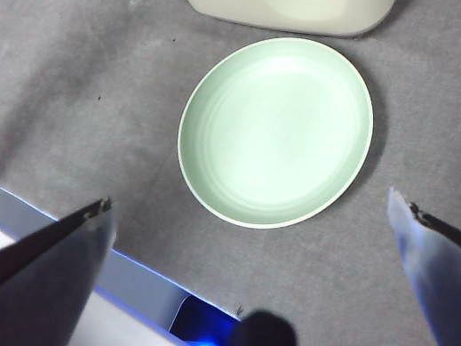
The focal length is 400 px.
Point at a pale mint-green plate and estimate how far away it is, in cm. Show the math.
Pixel: (277, 123)
Endpoints: (203, 204), (347, 60)
Span in the image = √((347 - 203)² + (204 - 60)²) = 204 px
Real span ≈ 19.7 cm
Distance from the camera = focal length · real span / span in the image = 400 · 19.7 / 204 = 38.6 cm
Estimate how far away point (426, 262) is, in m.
0.111
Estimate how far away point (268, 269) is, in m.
0.364
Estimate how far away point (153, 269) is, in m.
0.403
